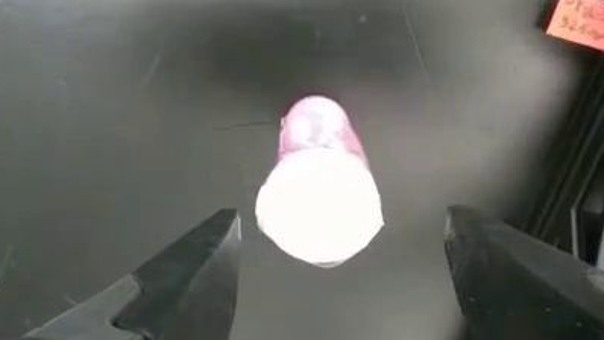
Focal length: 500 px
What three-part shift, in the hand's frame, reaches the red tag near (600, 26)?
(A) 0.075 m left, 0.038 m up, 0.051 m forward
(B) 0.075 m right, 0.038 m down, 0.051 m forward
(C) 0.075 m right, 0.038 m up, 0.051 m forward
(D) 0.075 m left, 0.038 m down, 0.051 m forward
(C)
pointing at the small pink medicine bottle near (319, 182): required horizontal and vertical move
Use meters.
0.008 m left, 0.015 m up
